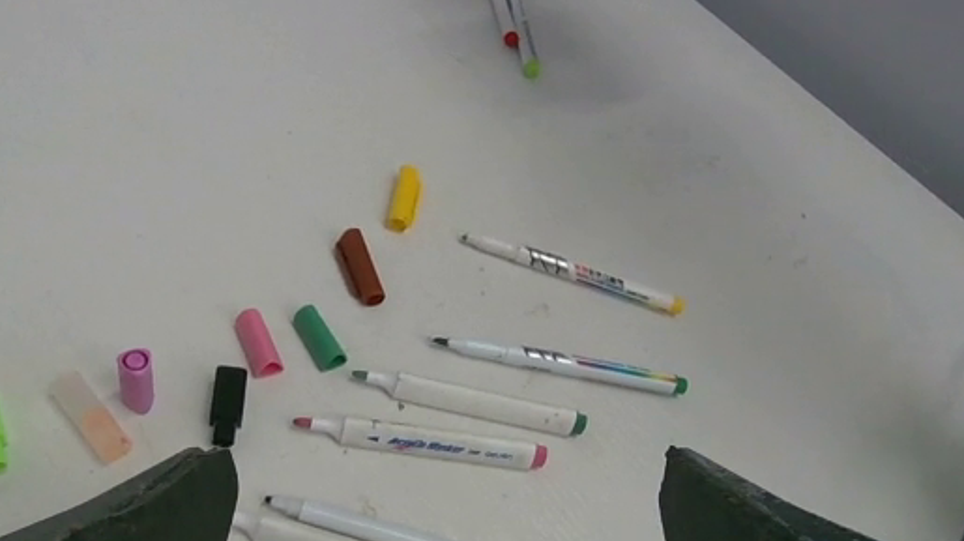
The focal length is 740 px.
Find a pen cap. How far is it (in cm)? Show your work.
Location: (319, 336)
Edges: (297, 308), (336, 368)
Size in pixels = √((336 − 297)² + (368 − 308)²) = 72 px
Actual size ≈ 3.3 cm
Depth = focal length × actual size / size in pixels = 740 × 3.3 / 72 = 33.9 cm
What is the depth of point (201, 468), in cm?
13.3
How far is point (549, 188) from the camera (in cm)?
44.5
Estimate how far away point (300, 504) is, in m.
0.286
